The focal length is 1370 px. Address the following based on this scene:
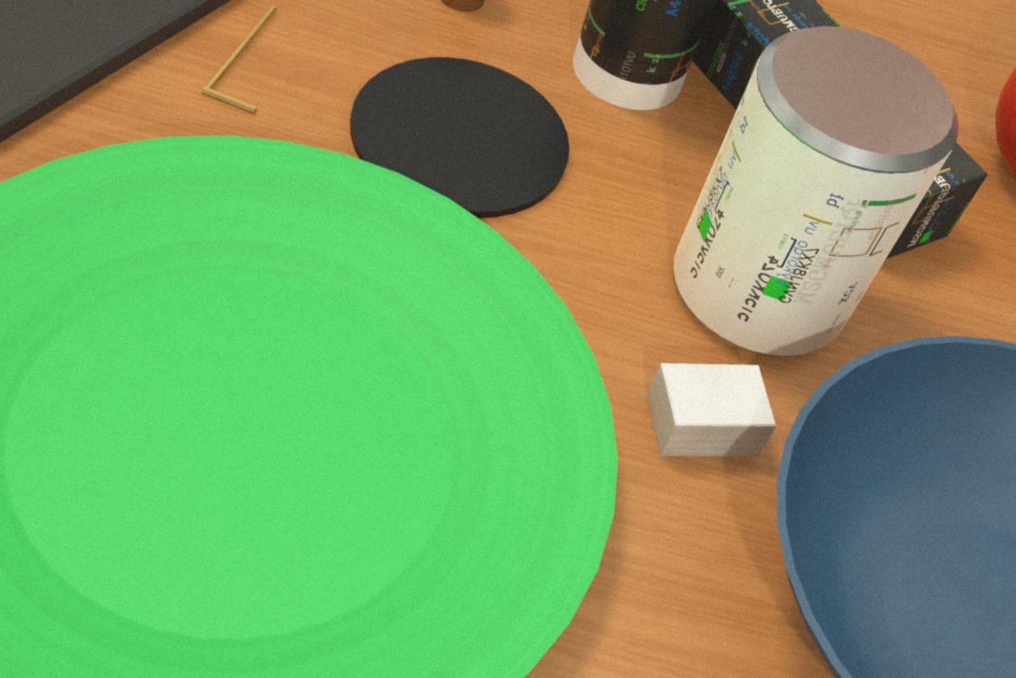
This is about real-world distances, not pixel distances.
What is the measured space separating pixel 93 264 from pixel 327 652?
0.171m

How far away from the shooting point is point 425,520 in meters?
0.456

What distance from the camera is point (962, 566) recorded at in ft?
1.600

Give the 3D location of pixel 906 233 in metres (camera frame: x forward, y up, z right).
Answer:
(0.576, 0.044, 0.168)

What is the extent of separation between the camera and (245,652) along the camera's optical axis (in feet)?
1.354

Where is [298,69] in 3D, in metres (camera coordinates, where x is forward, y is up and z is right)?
(0.589, 0.116, -0.090)

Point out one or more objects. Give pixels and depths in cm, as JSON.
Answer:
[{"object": "can", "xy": [812, 188], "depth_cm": 46.7}, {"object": "block", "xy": [710, 410], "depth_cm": 48.8}]

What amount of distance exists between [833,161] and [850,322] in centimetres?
12.0

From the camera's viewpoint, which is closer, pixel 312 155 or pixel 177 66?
pixel 312 155

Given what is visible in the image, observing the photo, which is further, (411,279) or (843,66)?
(411,279)

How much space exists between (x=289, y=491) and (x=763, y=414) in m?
0.171

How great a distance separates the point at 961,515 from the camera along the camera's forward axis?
502mm

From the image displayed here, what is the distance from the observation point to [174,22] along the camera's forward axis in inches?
22.77

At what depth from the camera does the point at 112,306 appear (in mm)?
486

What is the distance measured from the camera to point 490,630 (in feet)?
1.384

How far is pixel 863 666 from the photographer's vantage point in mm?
447

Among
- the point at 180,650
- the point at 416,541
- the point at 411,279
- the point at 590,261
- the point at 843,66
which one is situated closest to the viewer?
the point at 180,650

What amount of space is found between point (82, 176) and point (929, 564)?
337mm
